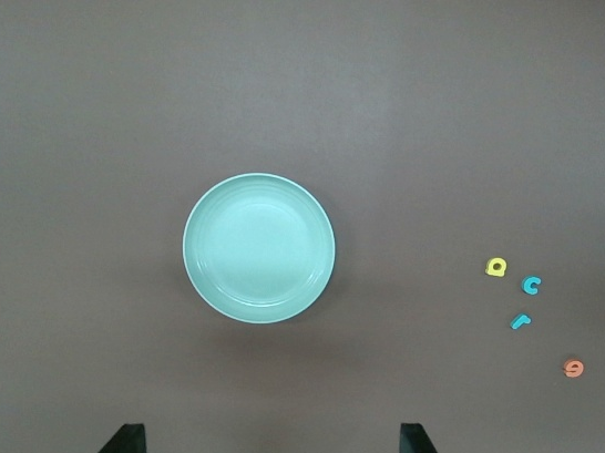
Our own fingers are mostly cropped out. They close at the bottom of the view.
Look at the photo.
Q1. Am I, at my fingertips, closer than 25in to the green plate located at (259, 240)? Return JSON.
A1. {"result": true}

